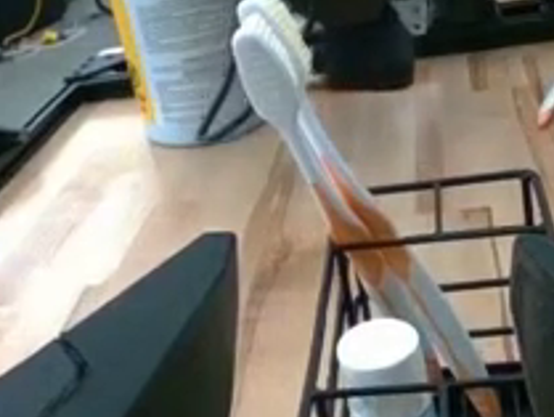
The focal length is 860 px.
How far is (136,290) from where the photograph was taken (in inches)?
3.49

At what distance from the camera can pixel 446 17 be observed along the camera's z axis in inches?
27.91

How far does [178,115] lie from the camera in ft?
2.078

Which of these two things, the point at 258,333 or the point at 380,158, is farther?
the point at 380,158

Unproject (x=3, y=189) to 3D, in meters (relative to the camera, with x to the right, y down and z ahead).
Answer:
(-0.198, -0.015, 0.629)

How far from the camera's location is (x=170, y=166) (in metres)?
0.603

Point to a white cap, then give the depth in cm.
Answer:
(385, 413), 24.0 cm

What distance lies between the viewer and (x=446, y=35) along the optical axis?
70.0 centimetres

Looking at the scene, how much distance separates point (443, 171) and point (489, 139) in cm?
4.2

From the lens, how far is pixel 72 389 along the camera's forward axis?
0.224 ft

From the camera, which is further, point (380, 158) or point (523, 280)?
point (380, 158)

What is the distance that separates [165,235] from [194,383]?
1.463ft

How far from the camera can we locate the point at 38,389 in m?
0.068

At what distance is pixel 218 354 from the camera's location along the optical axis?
0.300ft

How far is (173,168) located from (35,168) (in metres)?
0.120

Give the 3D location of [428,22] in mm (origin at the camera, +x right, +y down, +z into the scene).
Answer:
(128, -158, 714)
